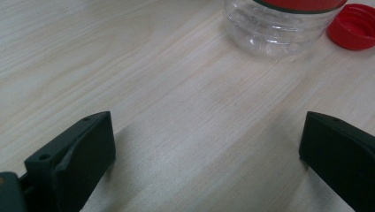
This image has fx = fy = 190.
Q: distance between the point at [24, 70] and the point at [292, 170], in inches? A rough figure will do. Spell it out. six inches
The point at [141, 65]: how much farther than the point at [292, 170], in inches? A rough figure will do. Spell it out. one inch
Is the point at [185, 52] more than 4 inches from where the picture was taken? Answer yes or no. yes
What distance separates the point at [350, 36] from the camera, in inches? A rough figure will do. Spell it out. five inches
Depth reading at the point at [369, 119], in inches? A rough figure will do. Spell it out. four inches
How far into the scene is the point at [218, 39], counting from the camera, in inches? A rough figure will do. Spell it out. five inches
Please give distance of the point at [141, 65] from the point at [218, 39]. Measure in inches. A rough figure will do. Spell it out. two inches
